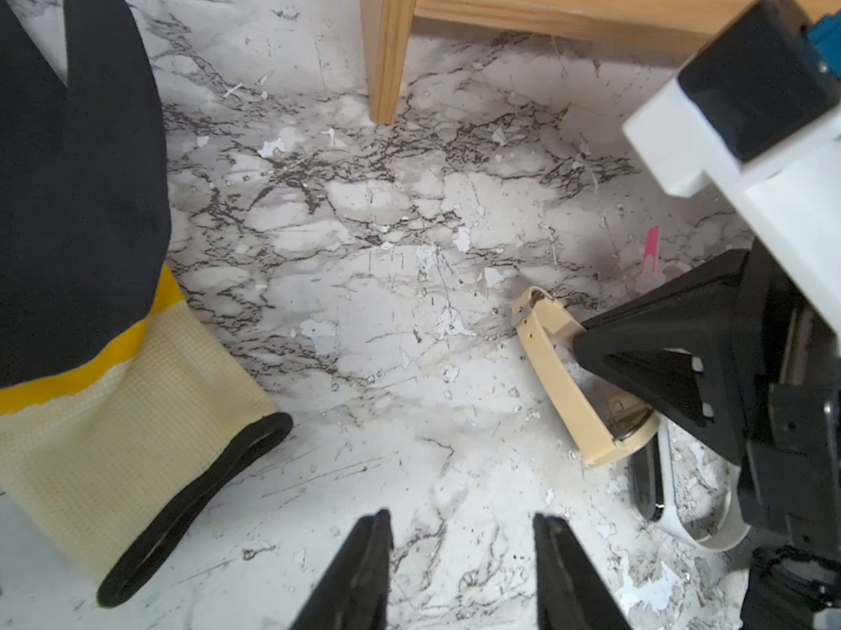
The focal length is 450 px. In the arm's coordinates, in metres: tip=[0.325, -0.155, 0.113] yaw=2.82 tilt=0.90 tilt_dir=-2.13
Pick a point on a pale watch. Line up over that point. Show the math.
Pale watch: pixel (665, 496)
Going straight down, the gripper lands at: (389, 509)
Gap right in the image ≈ 0.118 m
Gap up in the image ≈ 0.003 m
Image right, in the arm's axes = (cos(yaw), sin(yaw)) = (cos(2.82), sin(2.82)) = (-0.949, 0.316)
Image up, in the arm's axes = (-sin(yaw), cos(yaw)) = (-0.316, -0.949)
Move = gap right * image right + gap up * image up = 0.118 * (-0.949, 0.316) + 0.003 * (-0.316, -0.949) = (-0.113, 0.034) m
Target = tip + move = (0.325, -0.155) + (-0.113, 0.034) = (0.212, -0.121) m
Length of the move = sqrt((-0.113)^2 + 0.034^2) = 0.118 m
Lined up to begin with (within 0.02 m)? 0.118 >= 0.02, so no
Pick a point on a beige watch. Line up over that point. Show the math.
Beige watch: pixel (557, 374)
Going straight down, the gripper lands at: (389, 509)
Gap right in the image ≈ 0.065 m
Gap up in the image ≈ 0.049 m
Image right, in the arm's axes = (cos(yaw), sin(yaw)) = (cos(2.82), sin(2.82)) = (-0.949, 0.316)
Image up, in the arm's axes = (-sin(yaw), cos(yaw)) = (-0.316, -0.949)
Move = gap right * image right + gap up * image up = 0.065 * (-0.949, 0.316) + 0.049 * (-0.316, -0.949) = (-0.077, -0.026) m
Target = tip + move = (0.325, -0.155) + (-0.077, -0.026) = (0.248, -0.181) m
Length of the move = sqrt((-0.077)^2 + (-0.026)^2) = 0.081 m
Lined up to begin with (within 0.02 m)? 0.081 >= 0.02, so no
